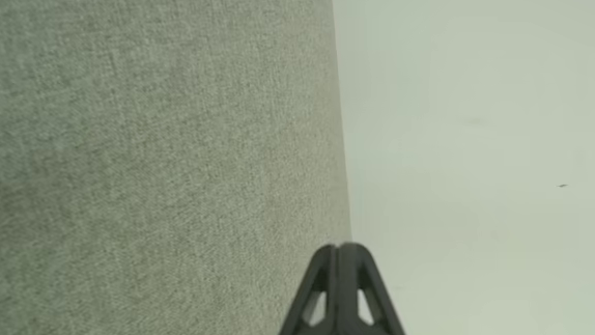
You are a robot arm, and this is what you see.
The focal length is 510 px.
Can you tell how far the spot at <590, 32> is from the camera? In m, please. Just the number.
0.350

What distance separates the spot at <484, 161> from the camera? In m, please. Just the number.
0.372

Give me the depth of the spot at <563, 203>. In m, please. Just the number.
0.372

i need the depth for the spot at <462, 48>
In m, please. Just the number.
0.373

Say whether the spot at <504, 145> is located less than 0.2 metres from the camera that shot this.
Nope.

